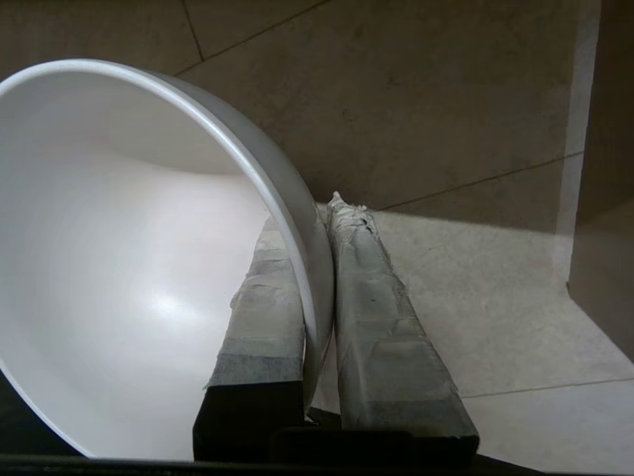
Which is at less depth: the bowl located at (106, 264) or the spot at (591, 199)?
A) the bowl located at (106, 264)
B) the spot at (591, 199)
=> A
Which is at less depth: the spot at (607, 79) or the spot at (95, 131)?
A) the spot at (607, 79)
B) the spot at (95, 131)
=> B
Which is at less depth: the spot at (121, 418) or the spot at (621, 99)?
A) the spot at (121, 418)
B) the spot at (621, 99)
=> A
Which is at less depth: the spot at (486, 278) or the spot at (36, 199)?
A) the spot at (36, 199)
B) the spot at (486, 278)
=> A
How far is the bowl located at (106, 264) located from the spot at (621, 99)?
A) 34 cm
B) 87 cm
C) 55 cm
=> C
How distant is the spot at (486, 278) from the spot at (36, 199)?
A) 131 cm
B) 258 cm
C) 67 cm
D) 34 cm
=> C
